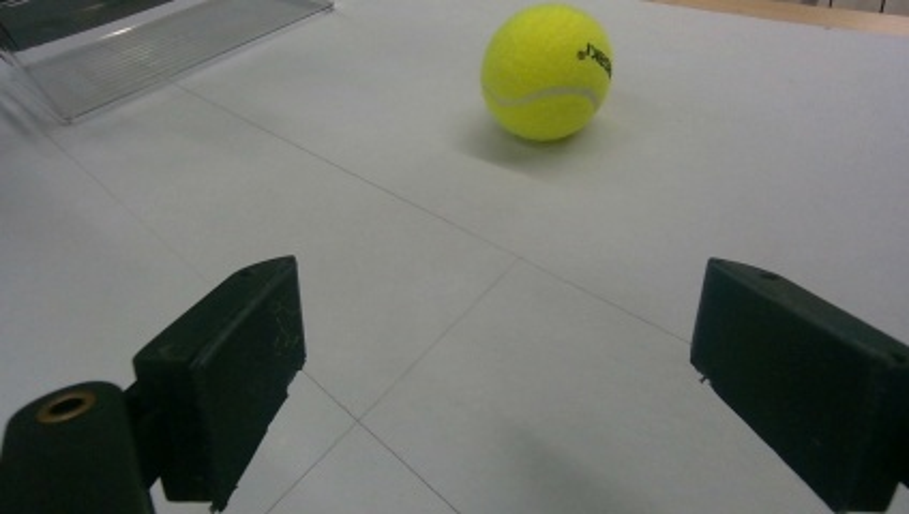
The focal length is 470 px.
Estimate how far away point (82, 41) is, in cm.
43.6
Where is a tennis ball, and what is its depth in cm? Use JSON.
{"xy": [547, 61], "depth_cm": 21.2}
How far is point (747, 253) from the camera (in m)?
0.189
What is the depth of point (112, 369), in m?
0.182
